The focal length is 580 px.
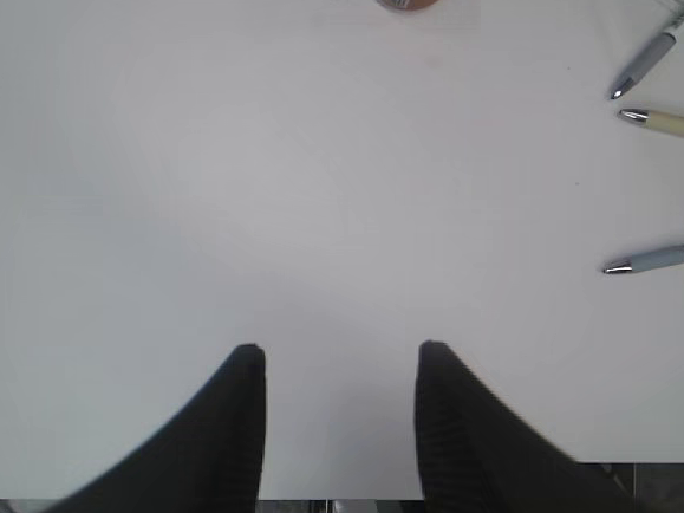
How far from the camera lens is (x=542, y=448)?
0.082 m

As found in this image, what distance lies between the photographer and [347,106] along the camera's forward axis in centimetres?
38.0

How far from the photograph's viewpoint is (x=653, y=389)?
39.7 cm

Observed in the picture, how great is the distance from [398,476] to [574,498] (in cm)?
34.0

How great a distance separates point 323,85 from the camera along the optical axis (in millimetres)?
379

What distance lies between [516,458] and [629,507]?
15 mm

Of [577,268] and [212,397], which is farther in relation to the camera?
[577,268]

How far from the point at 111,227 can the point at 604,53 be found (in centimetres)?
34.4

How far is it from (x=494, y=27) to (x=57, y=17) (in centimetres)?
28.5

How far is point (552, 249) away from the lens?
0.390 metres

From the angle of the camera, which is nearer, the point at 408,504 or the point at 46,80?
the point at 46,80

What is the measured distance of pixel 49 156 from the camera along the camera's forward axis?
370 mm

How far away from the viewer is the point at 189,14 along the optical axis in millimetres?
373

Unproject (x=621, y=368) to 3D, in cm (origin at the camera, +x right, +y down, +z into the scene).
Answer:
(18.5, 7.4, 39.5)

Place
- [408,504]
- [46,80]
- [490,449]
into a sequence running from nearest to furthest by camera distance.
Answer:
[490,449] < [46,80] < [408,504]

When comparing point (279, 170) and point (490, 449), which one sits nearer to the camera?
point (490, 449)

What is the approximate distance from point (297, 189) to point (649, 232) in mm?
236

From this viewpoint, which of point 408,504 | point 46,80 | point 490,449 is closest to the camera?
point 490,449

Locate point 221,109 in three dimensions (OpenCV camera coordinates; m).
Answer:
(-0.079, -0.096, 0.375)

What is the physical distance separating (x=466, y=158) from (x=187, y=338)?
0.714 feet

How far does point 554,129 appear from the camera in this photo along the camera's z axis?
1.275 ft

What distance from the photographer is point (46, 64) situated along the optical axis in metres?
0.368

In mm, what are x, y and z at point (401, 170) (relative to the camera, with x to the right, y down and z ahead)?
(39, -57, 383)
